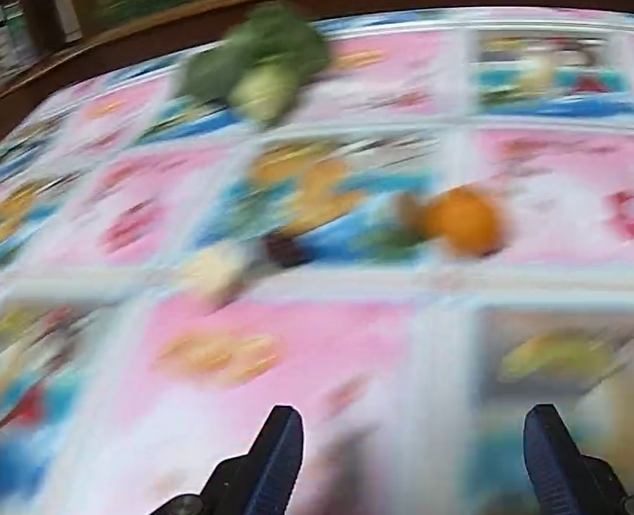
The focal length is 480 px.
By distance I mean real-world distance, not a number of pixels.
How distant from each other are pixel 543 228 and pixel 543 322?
0.183 feet

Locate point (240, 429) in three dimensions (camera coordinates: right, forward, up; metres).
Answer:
(-0.029, 0.158, -0.059)

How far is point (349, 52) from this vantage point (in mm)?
387

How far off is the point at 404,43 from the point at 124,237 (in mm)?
270

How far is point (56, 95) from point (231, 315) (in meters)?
0.58

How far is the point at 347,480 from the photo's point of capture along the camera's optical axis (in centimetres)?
13.5

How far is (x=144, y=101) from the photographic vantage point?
450mm

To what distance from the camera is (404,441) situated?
0.14 meters

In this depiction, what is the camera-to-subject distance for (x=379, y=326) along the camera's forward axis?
0.584 feet

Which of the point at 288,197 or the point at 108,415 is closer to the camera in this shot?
the point at 108,415

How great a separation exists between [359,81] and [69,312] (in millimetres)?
268

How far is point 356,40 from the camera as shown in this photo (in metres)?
0.39

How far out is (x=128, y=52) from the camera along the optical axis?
1.24 m

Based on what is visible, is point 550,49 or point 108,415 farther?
point 550,49

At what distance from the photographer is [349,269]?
0.673 ft

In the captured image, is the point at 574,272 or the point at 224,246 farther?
the point at 224,246

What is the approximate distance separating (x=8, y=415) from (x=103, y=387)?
0.06 metres

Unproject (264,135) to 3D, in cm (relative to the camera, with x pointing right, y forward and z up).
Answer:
(-3.9, 32.7, 8.5)

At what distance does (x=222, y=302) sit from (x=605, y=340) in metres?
0.16

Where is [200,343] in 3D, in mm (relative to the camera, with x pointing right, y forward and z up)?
(-49, 192, -35)

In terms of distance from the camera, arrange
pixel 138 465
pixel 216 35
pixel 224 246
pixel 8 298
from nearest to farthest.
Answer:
pixel 138 465, pixel 224 246, pixel 8 298, pixel 216 35

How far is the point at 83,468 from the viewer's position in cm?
15.9

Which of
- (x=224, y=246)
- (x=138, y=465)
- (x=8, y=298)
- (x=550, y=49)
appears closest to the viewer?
(x=138, y=465)
